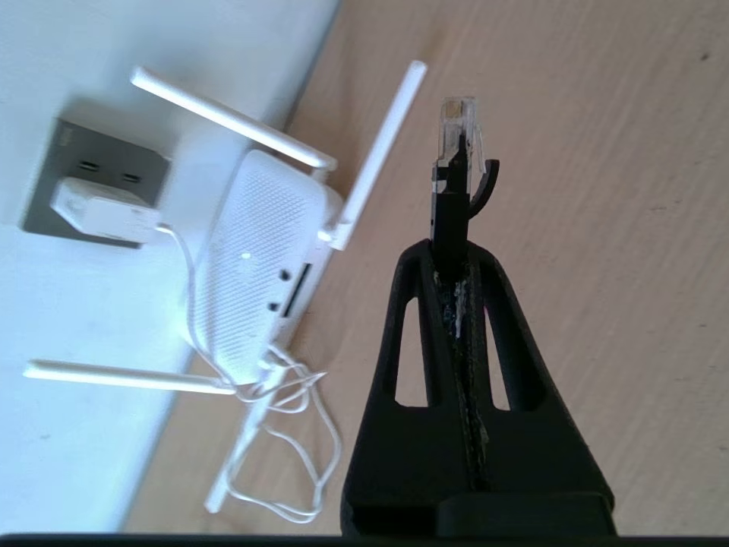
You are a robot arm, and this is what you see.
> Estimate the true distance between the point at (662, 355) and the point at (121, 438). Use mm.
I'd say 531 mm.
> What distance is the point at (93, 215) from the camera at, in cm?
About 37.8 cm.
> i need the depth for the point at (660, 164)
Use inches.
Looks like 12.2 in.
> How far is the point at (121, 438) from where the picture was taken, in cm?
Its depth is about 55.1 cm.
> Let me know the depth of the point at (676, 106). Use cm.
30.7 cm from the camera.
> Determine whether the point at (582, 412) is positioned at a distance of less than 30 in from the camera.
yes
